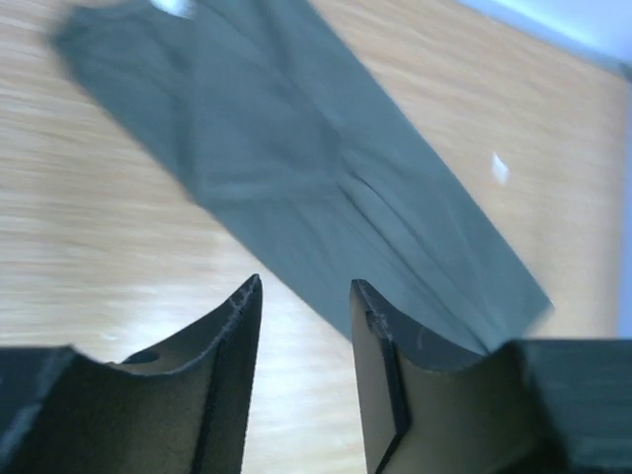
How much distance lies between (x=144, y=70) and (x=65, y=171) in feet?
0.331

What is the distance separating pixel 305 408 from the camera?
0.384 metres

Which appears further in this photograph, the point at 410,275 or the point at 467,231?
the point at 467,231

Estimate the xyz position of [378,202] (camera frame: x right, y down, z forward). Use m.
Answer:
(0.066, -0.039, 0.414)

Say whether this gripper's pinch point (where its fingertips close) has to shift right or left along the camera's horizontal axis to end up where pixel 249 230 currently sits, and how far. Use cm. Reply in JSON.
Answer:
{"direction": "left", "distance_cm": 5.8}

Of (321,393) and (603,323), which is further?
(603,323)

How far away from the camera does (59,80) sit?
0.289m

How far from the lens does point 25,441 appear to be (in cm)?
3.0

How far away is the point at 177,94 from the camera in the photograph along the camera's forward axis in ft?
1.048

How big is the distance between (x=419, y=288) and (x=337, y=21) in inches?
11.74

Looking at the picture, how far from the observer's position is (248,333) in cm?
11.1

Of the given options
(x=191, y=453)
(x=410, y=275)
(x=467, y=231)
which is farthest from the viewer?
(x=467, y=231)

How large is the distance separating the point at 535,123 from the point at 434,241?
241mm

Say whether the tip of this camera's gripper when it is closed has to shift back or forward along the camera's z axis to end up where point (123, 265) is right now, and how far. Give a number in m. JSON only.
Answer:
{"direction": "forward", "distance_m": 0.162}

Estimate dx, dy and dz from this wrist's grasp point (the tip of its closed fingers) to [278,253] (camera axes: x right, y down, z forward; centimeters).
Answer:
(-3.2, -0.5, 21.6)

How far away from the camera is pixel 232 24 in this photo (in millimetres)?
338

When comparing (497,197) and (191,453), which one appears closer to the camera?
(191,453)

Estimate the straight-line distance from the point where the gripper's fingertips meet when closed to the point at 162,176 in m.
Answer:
0.225

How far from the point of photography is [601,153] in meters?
0.595

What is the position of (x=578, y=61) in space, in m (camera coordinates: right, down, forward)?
(0.386, -0.262, 0.566)

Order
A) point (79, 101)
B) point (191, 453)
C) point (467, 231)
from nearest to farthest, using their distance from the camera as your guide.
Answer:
point (191, 453) < point (79, 101) < point (467, 231)

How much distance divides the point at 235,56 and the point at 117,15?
0.312ft

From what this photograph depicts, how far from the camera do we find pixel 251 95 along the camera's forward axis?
0.346 meters

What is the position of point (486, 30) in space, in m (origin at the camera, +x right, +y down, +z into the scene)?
(0.213, -0.263, 0.482)

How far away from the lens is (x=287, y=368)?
1.230 feet

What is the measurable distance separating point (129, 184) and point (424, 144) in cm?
30.8

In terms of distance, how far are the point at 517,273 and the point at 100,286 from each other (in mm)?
486
